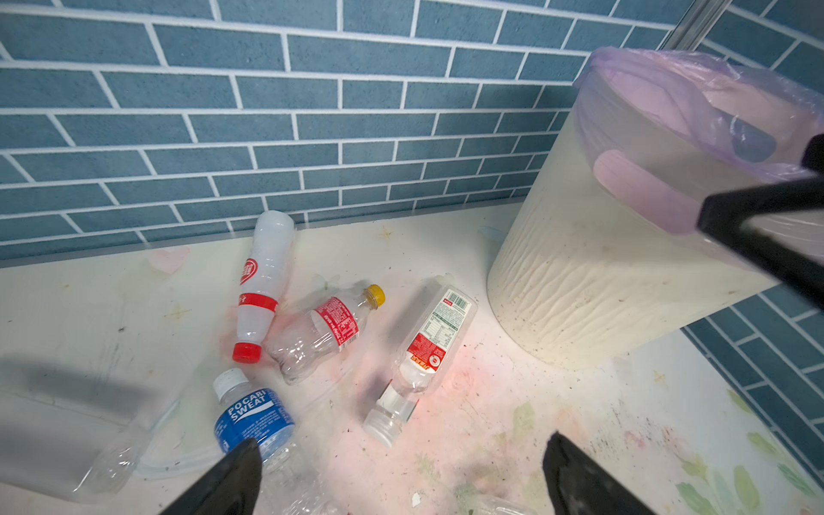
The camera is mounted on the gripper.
(1) Nudging the bin at pixel (580, 277) so it sits nearer the image's vertical centre line means moving it which way, right or left?
Solution: Left
(2) In the camera's view, shifting the gripper which way, right or left, would narrow the sideways gap to the white bottle at pixel (268, 253)?
Solution: Left
